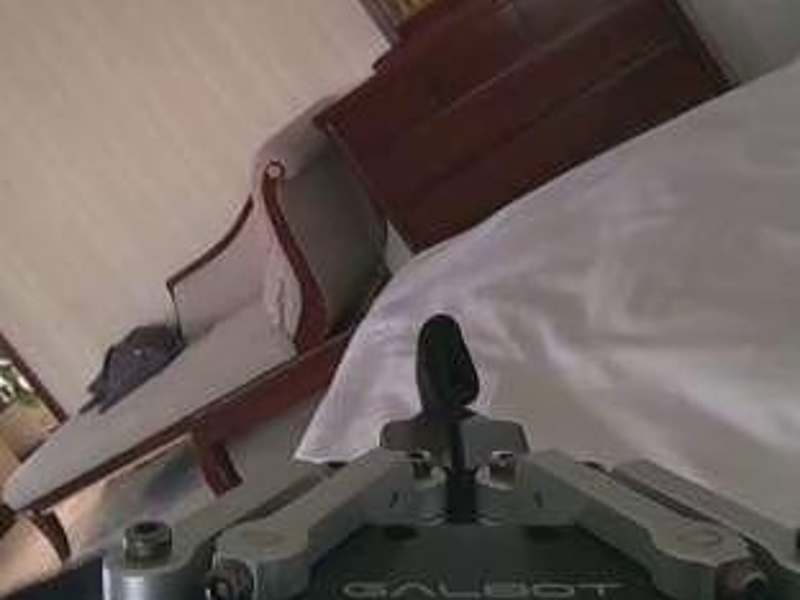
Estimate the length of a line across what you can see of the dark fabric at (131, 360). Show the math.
Real size ≈ 41.7 cm
Edge pixels: (90, 391), (173, 331)
Size in pixels = √((173 - 90)² + (391 - 331)²) = 102 px
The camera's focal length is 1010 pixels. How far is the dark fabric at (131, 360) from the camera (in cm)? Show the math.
Depth = focal length · real size / size in pixels = 1010 · 41.7 / 102 = 412.9 cm
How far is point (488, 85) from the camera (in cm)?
310.8
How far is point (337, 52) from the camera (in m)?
3.676
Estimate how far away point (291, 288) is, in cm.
321.0
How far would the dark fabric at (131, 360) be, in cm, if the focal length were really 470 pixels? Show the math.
Depth = focal length · real size / size in pixels = 470 · 41.7 / 102 = 192.1 cm
